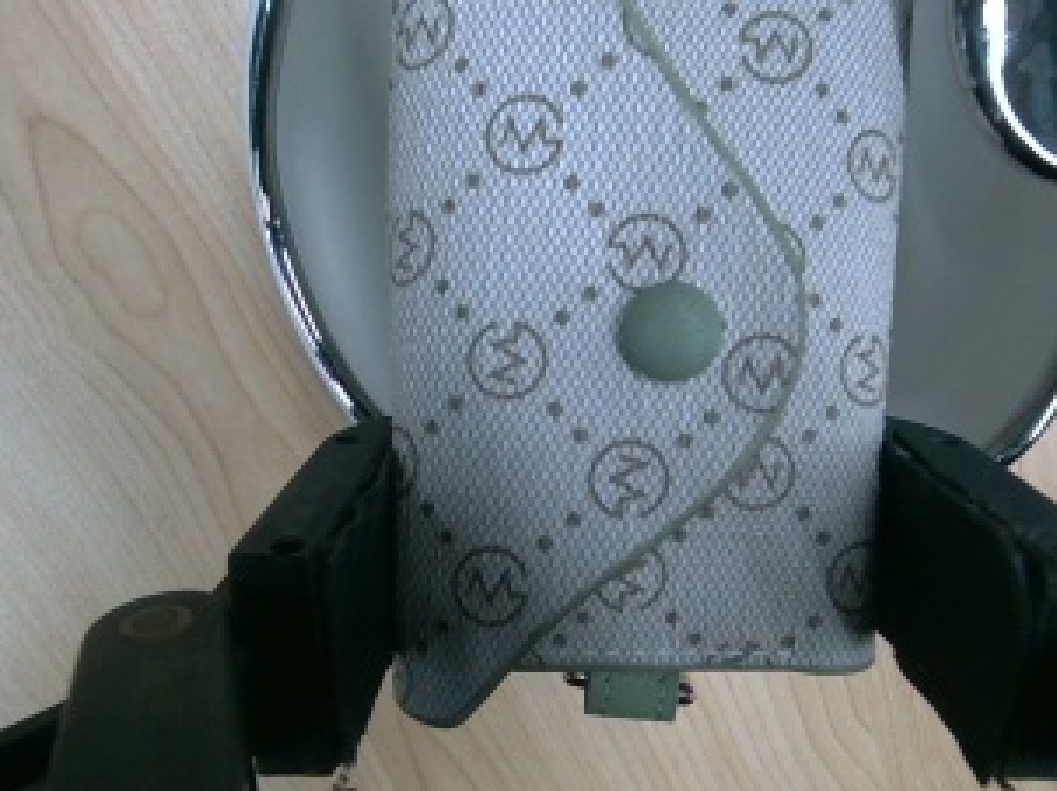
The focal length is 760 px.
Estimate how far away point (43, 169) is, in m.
0.16
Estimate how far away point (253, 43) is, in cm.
9.6
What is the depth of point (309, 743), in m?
0.07
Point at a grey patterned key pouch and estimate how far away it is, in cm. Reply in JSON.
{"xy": [645, 145], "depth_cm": 7.6}
